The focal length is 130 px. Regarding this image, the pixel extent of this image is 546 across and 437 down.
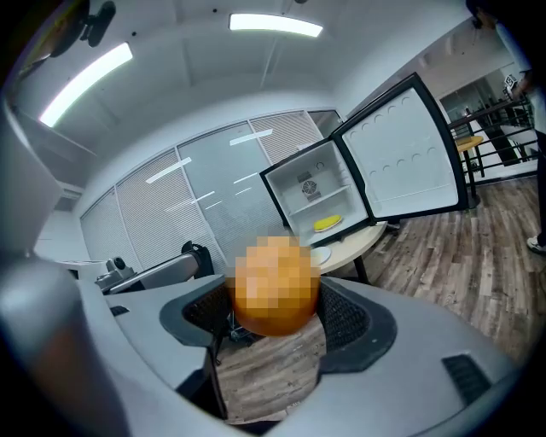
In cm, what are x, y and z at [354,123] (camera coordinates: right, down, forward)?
(31.4, -36.4, 39.3)

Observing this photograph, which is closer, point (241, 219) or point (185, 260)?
point (185, 260)

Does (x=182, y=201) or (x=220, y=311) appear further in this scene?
(x=182, y=201)

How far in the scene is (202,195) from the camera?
1471 millimetres

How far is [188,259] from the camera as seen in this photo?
0.394 ft

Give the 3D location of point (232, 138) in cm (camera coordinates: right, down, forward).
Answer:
(-59.4, -109.8, 162.3)

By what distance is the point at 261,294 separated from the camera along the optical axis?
6.6cm

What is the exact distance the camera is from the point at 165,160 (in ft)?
4.516

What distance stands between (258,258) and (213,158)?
72.54 inches

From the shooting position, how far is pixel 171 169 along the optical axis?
54.91 inches

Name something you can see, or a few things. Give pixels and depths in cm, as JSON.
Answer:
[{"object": "orange food", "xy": [275, 287], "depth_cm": 6.8}]

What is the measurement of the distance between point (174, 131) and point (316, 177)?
6.872 ft

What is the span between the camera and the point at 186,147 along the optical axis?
4.772ft

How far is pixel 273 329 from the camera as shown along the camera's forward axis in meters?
0.064

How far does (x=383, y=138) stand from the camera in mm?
339

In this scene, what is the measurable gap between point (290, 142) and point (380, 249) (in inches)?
77.42

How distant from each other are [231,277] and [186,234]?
1691 mm
